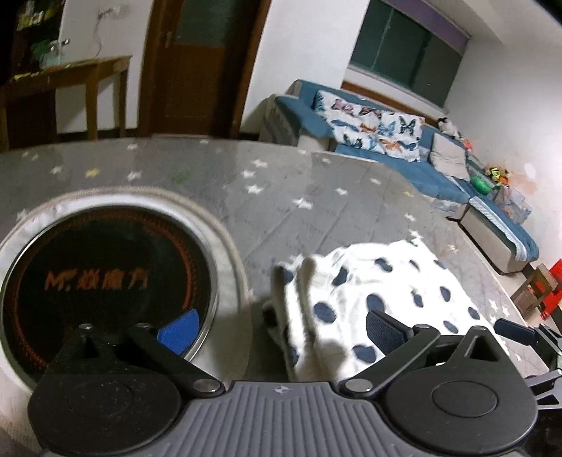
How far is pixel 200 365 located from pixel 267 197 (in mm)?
244

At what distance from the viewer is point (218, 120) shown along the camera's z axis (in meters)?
2.068

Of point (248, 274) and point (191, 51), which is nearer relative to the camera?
point (248, 274)

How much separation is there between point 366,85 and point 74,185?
9.219 ft

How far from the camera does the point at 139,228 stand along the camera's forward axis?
0.835 ft

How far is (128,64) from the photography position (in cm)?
130.8

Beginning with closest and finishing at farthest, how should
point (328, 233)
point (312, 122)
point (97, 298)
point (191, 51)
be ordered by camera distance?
point (97, 298), point (328, 233), point (312, 122), point (191, 51)

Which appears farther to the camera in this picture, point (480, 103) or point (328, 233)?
point (480, 103)

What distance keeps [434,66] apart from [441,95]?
0.454 meters

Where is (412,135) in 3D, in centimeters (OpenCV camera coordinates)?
(122.6, -106.6, 208.8)

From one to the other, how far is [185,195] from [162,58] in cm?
207.2

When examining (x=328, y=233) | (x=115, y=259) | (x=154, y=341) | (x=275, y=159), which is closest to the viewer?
(x=154, y=341)

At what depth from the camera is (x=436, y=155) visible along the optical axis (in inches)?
89.79

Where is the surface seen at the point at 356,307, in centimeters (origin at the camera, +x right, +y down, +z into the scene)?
(5.8, 4.7, 19.6)

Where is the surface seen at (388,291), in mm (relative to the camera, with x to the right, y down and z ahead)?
(96, 39, 221)

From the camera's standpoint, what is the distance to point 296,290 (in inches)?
7.12

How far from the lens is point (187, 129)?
2036 mm

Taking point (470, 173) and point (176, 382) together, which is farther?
point (470, 173)

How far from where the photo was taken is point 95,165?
31.9 centimetres

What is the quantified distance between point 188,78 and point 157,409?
2339 mm

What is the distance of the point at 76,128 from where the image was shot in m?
1.472

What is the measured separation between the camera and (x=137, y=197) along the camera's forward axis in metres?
0.289

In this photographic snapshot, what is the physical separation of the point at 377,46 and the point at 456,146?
1463 millimetres
